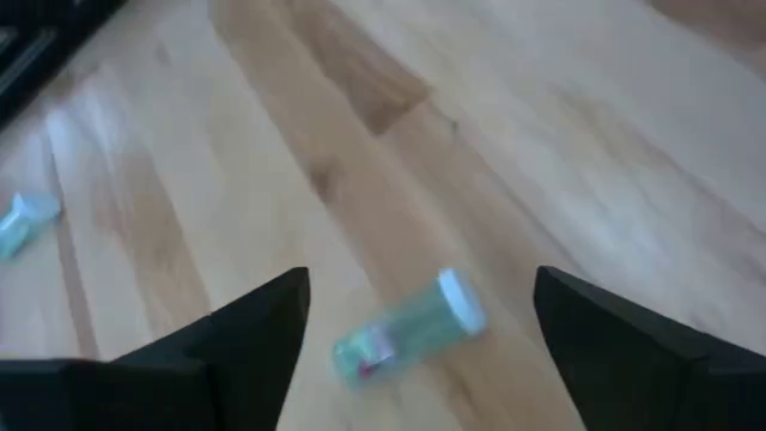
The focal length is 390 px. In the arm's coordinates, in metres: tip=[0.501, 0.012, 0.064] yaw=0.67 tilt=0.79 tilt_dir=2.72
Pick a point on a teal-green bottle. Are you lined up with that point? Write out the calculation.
Teal-green bottle: at (407, 329)
Spot straight below the gripper: (463, 299)
Error right in the picture ≈ -0.026 m
Error up in the picture ≈ -0.010 m
Picture right, in the arm's axes = (cos(yaw), sin(yaw)) = (cos(0.67), sin(0.67)) = (0.784, 0.621)
Picture up, in the arm's axes = (-sin(yaw), cos(yaw)) = (-0.621, 0.784)
Move = error right × picture right + error up × picture up = -0.026 × (0.784, 0.621) + (-0.010) × (-0.621, 0.784) = (-0.014, -0.024) m
Goal = tip + move = (0.501, 0.012) + (-0.014, -0.024) = (0.487, -0.012) m
Length of the move = √((-0.014)² + (-0.024)²) = 0.028 m
Lined up (within 0.02 m)? 0.028 ≥ 0.02, so no
